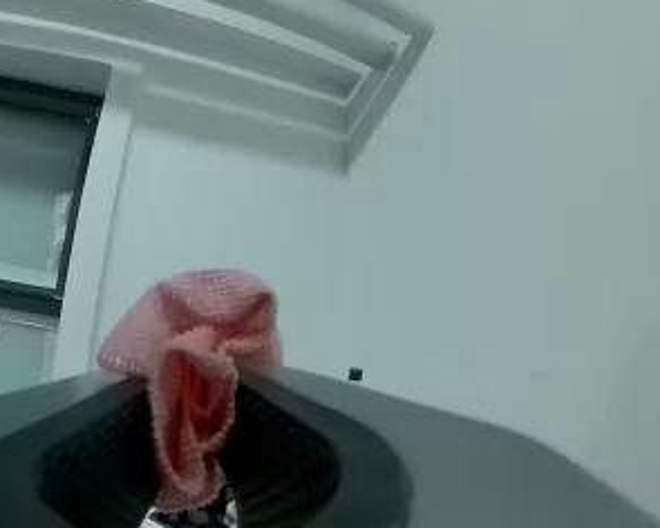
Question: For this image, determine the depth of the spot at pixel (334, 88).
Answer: 1523 millimeters

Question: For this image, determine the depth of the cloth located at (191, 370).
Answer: 92 millimeters

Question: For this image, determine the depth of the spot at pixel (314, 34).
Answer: 1129 millimeters

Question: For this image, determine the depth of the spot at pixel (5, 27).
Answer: 625 millimeters

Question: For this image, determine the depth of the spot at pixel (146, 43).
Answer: 992 millimeters

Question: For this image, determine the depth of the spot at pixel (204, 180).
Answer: 1159 millimeters

